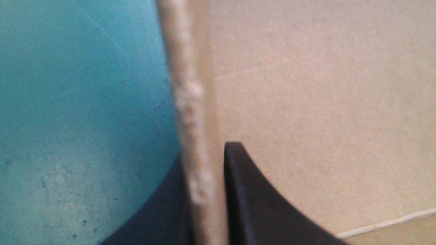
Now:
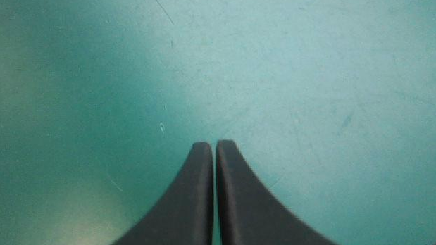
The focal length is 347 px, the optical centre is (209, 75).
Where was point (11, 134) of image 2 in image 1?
out of view
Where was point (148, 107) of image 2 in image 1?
out of view
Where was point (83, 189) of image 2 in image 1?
out of view
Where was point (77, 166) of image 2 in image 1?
out of view
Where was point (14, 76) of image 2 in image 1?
out of view
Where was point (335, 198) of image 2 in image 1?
out of view
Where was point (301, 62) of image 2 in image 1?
out of view
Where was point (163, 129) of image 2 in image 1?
out of view
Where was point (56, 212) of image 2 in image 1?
out of view
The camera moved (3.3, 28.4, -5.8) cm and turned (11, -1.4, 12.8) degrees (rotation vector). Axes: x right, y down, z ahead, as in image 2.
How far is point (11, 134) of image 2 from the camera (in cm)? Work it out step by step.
Match in image 1: out of view, so can't triangulate
Depth ≈ 27.1 cm
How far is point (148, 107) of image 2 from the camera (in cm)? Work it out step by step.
Match in image 1: out of view, so can't triangulate
Depth ≈ 27.6 cm
